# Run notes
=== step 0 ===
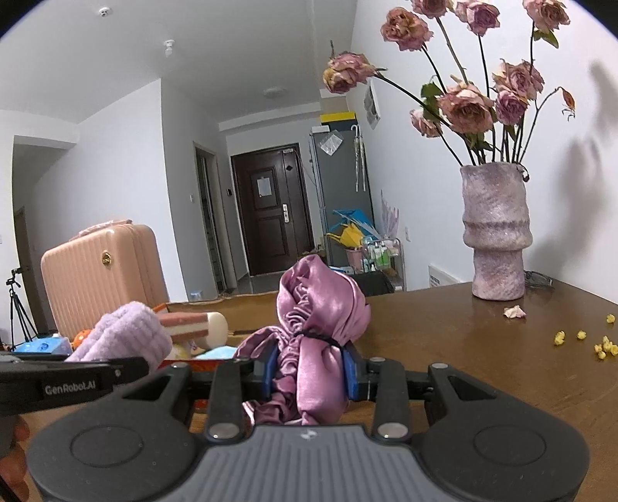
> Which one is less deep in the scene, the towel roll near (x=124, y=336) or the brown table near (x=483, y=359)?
towel roll
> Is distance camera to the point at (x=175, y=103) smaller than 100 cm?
No.
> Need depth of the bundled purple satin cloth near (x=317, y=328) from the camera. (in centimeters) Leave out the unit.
13
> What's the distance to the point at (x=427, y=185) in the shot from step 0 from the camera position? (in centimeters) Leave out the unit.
126
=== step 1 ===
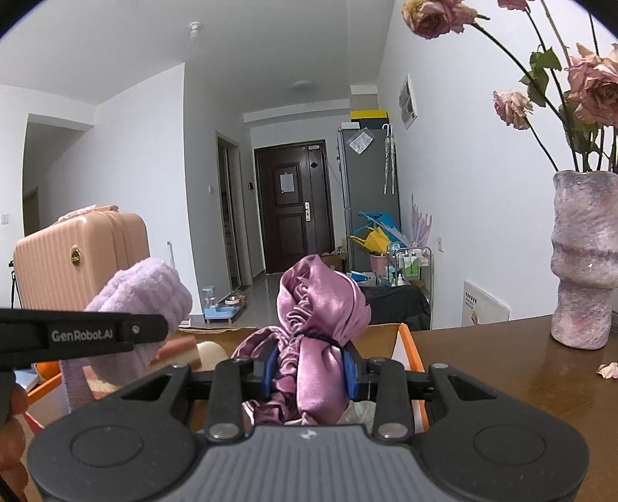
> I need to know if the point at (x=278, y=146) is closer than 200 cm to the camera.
No.
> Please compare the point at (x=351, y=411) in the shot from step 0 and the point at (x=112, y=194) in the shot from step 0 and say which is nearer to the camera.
point at (x=351, y=411) in the shot from step 0
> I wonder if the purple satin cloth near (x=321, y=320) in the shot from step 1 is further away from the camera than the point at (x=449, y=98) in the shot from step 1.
No.
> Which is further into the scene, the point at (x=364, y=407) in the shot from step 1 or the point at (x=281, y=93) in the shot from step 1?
point at (x=281, y=93) in the shot from step 1
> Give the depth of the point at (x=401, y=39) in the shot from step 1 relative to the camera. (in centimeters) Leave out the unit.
146
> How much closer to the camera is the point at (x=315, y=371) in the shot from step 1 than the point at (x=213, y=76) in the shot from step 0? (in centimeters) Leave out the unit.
238
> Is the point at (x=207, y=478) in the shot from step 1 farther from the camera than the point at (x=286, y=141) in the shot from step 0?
No.
